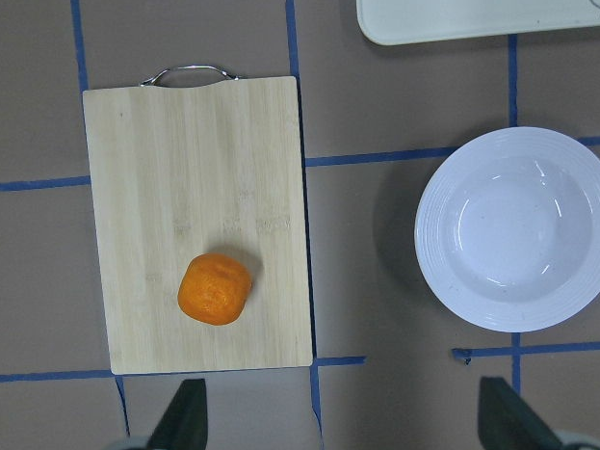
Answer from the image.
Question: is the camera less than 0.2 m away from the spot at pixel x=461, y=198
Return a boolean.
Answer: False

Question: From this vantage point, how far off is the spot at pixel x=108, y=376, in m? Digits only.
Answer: 0.548

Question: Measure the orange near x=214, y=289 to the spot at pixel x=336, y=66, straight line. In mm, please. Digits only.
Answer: 276

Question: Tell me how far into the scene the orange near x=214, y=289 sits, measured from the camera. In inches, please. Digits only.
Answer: 17.8

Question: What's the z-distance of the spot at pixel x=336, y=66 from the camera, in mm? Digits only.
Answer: 496

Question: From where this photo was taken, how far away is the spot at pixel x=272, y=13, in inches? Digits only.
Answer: 19.4

